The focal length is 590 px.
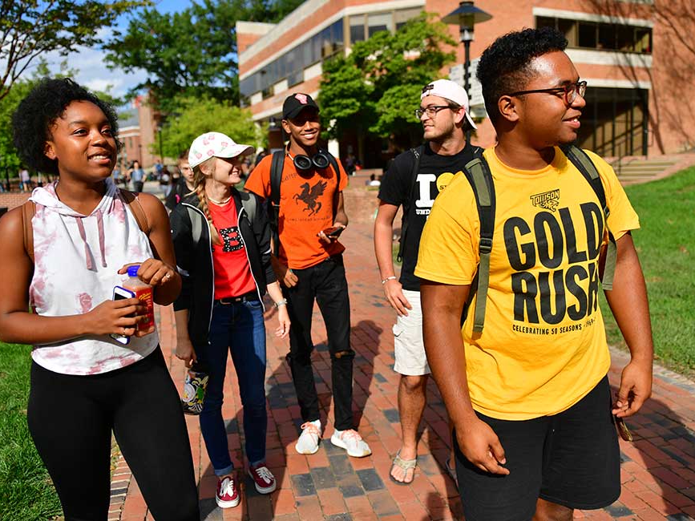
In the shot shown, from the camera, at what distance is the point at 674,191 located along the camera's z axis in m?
14.9

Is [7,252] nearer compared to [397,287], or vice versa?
[7,252]

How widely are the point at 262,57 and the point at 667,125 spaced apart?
27034mm

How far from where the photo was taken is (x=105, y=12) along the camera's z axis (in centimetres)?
1323

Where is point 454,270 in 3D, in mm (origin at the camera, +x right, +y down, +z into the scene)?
(341, 32, 1888)

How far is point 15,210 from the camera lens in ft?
6.48

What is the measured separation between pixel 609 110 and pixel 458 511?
31315mm

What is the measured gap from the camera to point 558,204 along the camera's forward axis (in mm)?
1975

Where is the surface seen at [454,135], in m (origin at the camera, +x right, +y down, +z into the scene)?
(0.61, -0.72, 3.38)

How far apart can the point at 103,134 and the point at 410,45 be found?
77.5ft

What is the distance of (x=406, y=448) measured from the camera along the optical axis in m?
3.55

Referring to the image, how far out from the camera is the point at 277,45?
39.7m

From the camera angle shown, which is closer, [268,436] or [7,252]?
[7,252]

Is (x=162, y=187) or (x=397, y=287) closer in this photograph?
(x=397, y=287)

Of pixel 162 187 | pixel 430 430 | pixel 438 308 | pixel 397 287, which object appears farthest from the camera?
pixel 162 187

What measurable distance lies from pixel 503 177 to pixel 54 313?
5.24ft

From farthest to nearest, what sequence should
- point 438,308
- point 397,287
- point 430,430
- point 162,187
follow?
point 162,187 > point 430,430 > point 397,287 > point 438,308

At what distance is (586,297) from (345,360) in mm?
2113

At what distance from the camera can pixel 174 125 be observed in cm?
4134

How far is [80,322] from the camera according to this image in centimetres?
193

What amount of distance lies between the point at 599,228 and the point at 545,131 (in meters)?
0.40

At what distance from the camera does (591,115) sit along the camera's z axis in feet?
100

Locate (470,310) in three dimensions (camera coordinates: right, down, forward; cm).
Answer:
(42, 17, 203)
